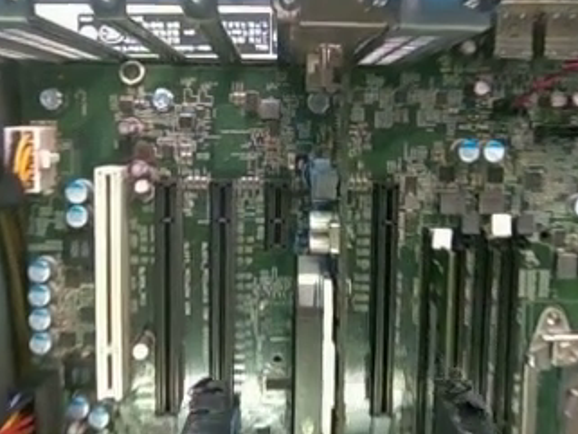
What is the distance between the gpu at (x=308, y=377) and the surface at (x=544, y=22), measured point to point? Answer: Around 14.9 cm.
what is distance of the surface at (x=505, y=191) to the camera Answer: I'd estimate 27.0 cm.
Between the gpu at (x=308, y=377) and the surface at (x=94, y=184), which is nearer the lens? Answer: The gpu at (x=308, y=377) is closer.
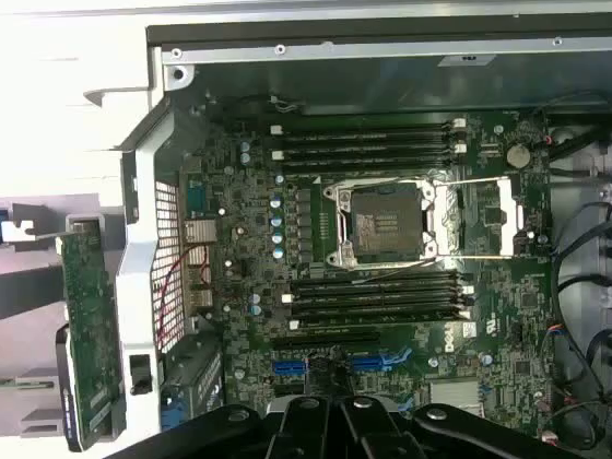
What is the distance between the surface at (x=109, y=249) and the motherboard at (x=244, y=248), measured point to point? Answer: Around 10.5 cm.
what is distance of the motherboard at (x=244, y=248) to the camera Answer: I'd estimate 35.7 cm.
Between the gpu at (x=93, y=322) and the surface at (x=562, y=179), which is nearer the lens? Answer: The gpu at (x=93, y=322) is closer.
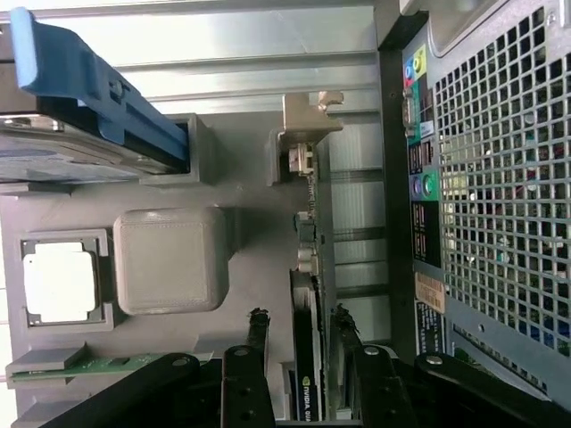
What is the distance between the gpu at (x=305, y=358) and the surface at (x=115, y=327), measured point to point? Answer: Around 14.1 cm.
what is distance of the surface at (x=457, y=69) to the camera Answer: I'd estimate 16.0 cm.
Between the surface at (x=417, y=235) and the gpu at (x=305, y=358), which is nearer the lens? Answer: The gpu at (x=305, y=358) is closer.
